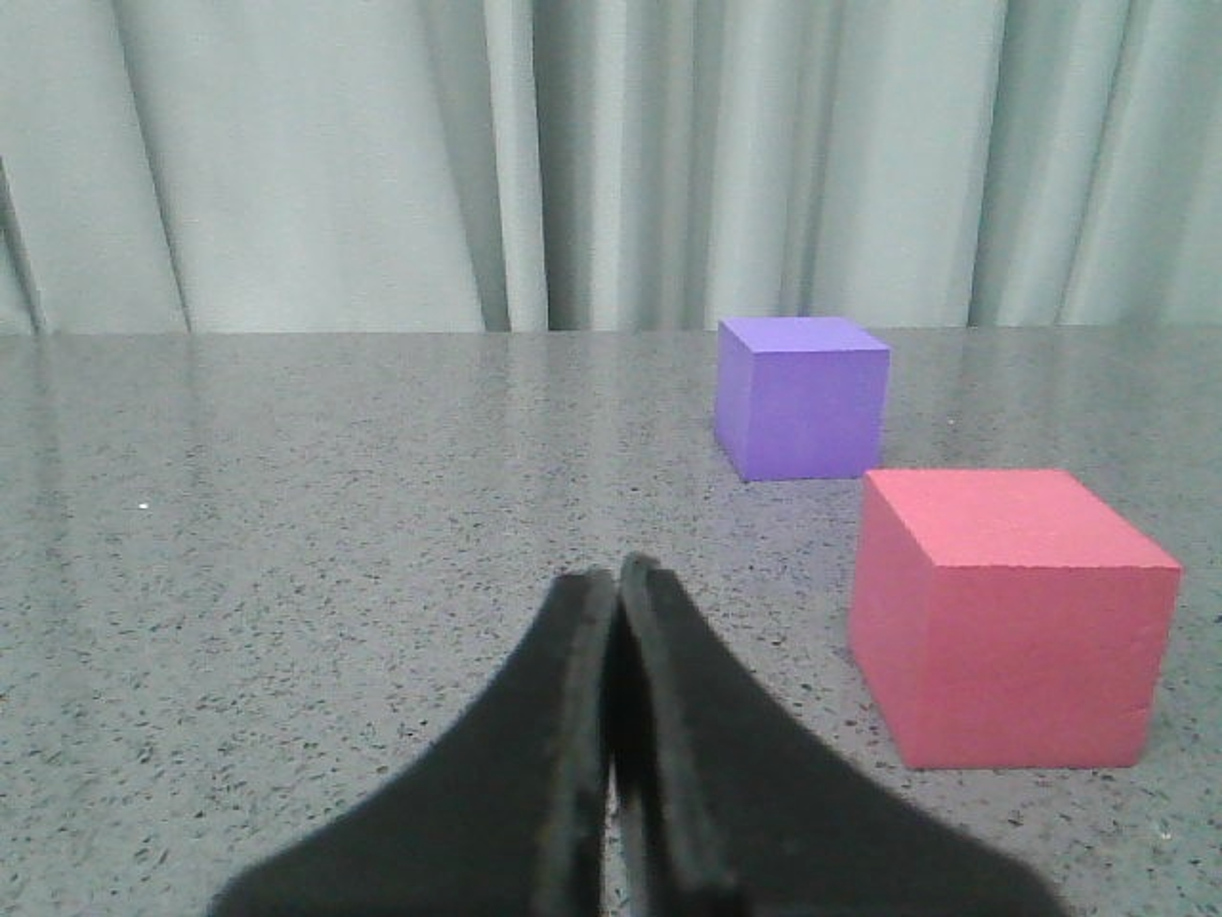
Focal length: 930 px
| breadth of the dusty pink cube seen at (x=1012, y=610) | 3.4 inches |
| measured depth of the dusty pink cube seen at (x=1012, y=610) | 8.9 inches |
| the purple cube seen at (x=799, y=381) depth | 15.7 inches |
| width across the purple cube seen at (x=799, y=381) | 3.1 inches |
